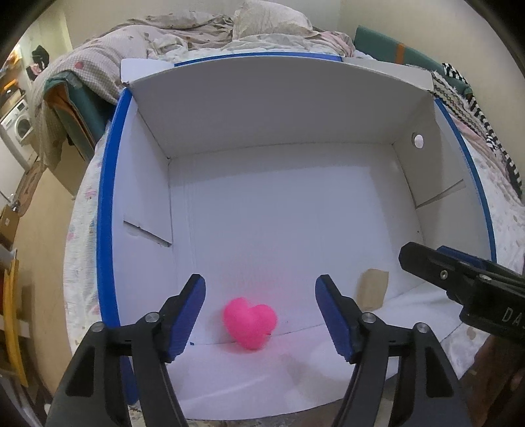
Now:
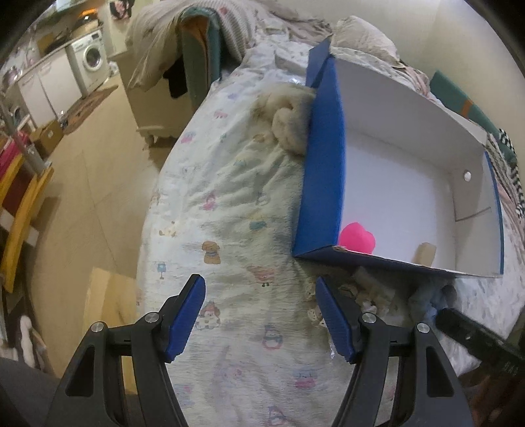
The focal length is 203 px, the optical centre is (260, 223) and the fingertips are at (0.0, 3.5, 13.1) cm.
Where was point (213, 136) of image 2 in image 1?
[86, 225]
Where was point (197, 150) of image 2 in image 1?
[79, 247]
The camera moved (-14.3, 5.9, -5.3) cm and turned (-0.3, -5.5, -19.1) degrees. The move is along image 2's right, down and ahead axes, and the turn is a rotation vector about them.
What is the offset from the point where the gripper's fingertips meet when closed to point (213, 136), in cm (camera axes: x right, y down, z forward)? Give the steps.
Same point in image 1: (86, 225)
Lens distortion: too large to triangulate
Depth ~ 28.6 cm
Right of the camera ~ -7.2 cm
Down from the camera ~ -13.5 cm
From the fingertips = (right, down, depth) - fingertips = (-7.2, -13.5, 28.6) - (0.0, 3.5, 13.1) = (-7.2, -17.0, 15.5) cm
Between the fingers? no
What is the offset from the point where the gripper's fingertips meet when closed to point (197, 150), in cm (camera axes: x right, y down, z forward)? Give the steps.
Same point in image 1: (79, 247)
Lens distortion: too large to triangulate
Depth ~ 27.8 cm
Right of the camera ~ -9.3 cm
Down from the camera ~ -10.8 cm
From the fingertips = (right, down, depth) - fingertips = (-9.3, -10.8, 27.8) - (0.0, 3.5, 13.1) = (-9.3, -14.3, 14.7) cm
Between the fingers? no
